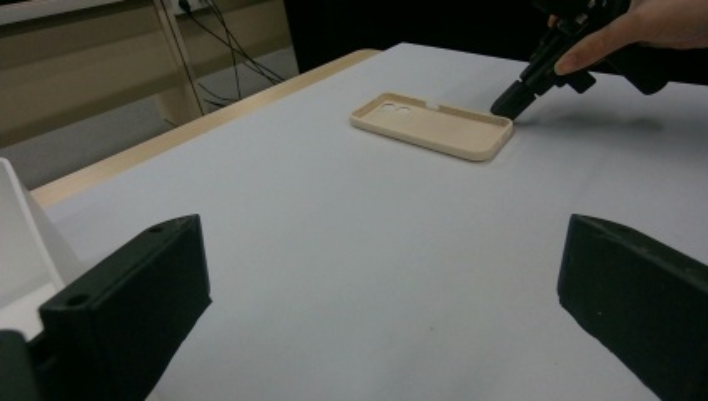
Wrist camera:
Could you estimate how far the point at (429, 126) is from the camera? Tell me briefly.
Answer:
The point at (429, 126) sits 40.9 centimeters from the camera.
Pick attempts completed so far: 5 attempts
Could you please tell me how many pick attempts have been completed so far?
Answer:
5 attempts
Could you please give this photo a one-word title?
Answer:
Workspace
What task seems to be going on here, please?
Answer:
Someone seems to be using a black hand-held tool to handle or move a phone case on the table.
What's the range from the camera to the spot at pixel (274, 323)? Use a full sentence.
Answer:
From where the picture was taken, the spot at pixel (274, 323) is about 22.7 centimeters away.
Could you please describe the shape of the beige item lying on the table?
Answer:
A rectangle with rounded corners
